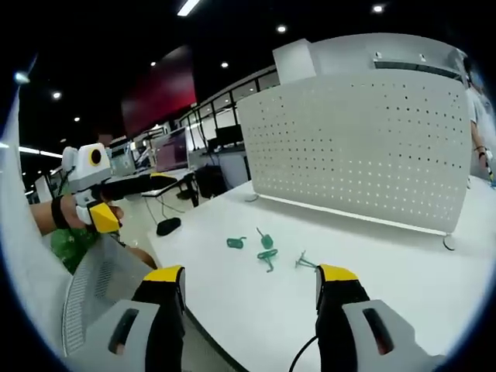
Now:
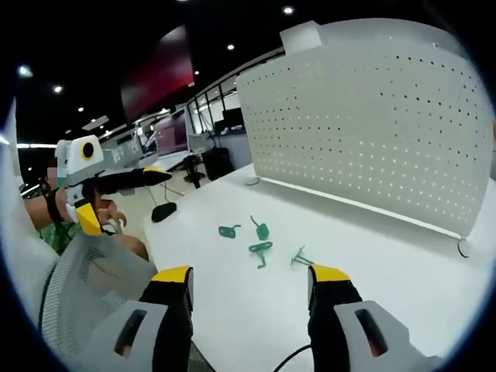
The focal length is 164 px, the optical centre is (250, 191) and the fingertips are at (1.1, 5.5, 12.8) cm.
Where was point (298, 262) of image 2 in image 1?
[302, 265]
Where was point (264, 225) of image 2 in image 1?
[268, 235]
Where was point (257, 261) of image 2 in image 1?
[265, 267]
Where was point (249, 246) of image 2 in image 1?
[258, 254]
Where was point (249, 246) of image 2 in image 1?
[258, 253]
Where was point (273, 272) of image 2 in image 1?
[281, 274]
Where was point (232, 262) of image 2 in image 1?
[242, 269]
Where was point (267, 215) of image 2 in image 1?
[270, 226]
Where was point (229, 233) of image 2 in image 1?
[237, 244]
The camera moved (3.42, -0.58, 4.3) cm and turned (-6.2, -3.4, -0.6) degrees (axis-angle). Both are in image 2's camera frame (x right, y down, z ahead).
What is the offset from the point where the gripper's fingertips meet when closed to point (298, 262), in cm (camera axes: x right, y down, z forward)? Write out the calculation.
In image 1: (302, 265)
Lens distortion: too large to triangulate
Estimated depth ~ 25.0 cm
Right of the camera ~ 8.1 cm
Down from the camera ~ 12.0 cm
From the fingertips = (right, down, depth) - fingertips = (8.1, 12.0, 25.0) - (1.1, 5.5, 12.8) = (7.0, 6.5, 12.2) cm
If I closed now, would that point be between the fingertips? no
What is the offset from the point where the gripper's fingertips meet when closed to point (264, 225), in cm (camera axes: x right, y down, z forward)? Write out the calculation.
In image 1: (268, 235)
Lens distortion: small
Without the rotation = (268, 235) rotated by (6.2, 3.4, 0.6) degrees = (277, 217)
Parallax in x = 277 - 264 = 13 px
Pixels from centre = 277 - 250 = 27 px
Depth = (focal length * move right - pixels from centre * move ahead) / parallax = (164 * 3.42 - 27 * 4.3) / 13 = (560.88 - 116.1) / 13 = 444.78 / 13 = 34.2 cm
Right of the camera = (x - centre x) * depth / focal length = (264 - 250) * 34.2 / 164 = 2.9 cm
Down from the camera = (y - centre y) * depth / focal length = (225 - 191) * 34.2 / 164 = 7.1 cm
From the fingertips = (right, down, depth) - fingertips = (2.9, 7.1, 34.2) - (1.1, 5.5, 12.8) = (1.8, 1.6, 21.4) cm
If I closed now, would that point be between the fingertips? no
